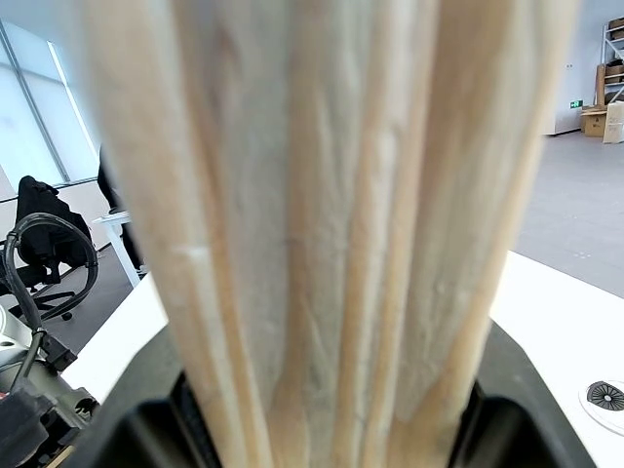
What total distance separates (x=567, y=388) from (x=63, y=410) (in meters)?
0.37

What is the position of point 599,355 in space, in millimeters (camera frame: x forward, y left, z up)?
(274, -257, -101)

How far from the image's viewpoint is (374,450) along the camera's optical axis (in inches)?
2.51

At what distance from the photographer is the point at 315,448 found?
0.212 ft

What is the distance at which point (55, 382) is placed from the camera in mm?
182

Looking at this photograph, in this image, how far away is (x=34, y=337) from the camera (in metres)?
0.20

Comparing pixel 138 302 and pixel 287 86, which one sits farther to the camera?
pixel 138 302

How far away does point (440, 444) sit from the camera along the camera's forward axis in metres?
0.06

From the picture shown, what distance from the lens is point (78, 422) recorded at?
0.550 ft

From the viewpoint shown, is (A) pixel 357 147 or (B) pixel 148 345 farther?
(B) pixel 148 345

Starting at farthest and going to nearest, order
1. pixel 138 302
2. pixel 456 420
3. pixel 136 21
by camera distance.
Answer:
1. pixel 138 302
2. pixel 456 420
3. pixel 136 21

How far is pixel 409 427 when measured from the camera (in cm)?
6.1

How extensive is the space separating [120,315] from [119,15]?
0.66 meters

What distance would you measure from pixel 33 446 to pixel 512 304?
0.44 m

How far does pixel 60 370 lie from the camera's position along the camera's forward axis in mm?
199

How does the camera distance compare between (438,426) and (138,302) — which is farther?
(138,302)

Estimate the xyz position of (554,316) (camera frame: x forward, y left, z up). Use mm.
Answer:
(336, -260, -78)

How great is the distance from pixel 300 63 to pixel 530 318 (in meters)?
0.40

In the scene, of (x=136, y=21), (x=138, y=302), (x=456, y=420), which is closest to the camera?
(x=136, y=21)

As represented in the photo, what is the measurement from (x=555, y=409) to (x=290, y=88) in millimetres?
69

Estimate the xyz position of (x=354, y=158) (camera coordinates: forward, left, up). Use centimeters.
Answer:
(4.3, -0.4, 1.3)

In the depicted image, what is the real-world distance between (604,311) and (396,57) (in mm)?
423

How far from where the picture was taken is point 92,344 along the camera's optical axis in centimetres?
48.0
